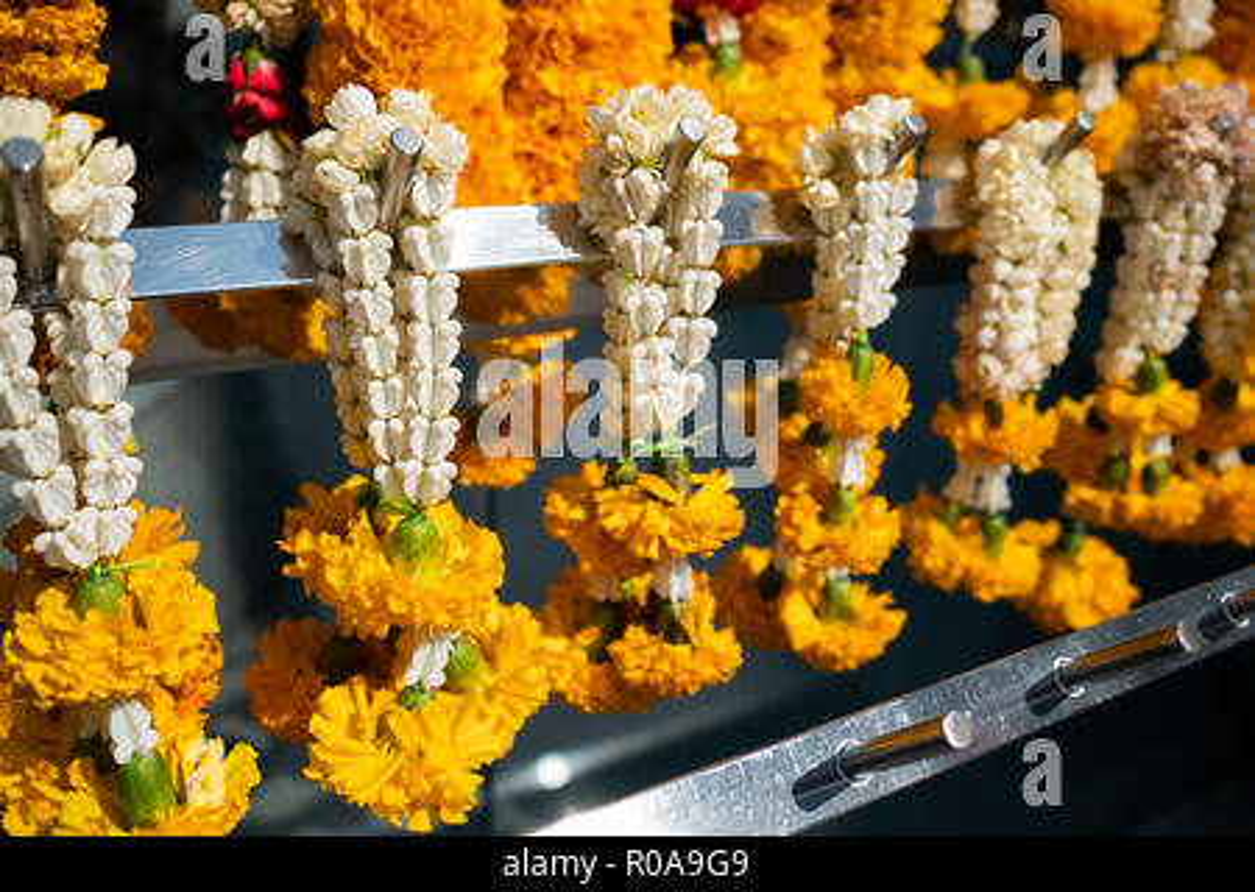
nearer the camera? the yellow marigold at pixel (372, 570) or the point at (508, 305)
It's the yellow marigold at pixel (372, 570).
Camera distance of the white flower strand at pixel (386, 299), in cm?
It's 51.2 cm away.
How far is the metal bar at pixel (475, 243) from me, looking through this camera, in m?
The depth is 0.533 m.
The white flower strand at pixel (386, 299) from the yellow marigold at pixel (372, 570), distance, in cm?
Estimated: 8.0 cm.
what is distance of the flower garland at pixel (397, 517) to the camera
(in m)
I'd estimate 0.533 m.
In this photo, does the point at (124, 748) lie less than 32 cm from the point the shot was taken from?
Nope
